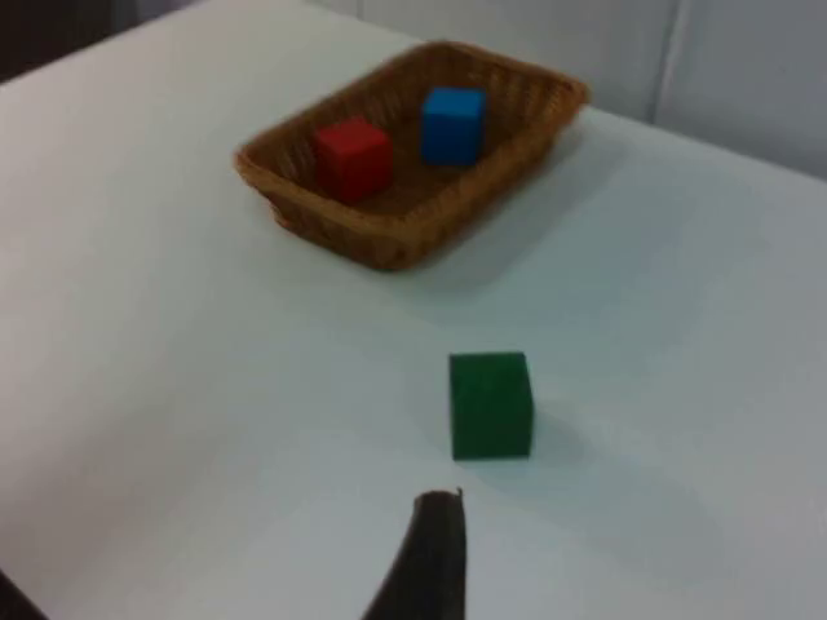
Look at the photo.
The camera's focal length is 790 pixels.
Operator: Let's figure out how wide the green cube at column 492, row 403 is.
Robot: Approximately 1.9 inches
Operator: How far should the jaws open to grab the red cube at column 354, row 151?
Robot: Approximately 2.6 inches
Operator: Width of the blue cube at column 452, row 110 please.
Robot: Approximately 2.1 inches
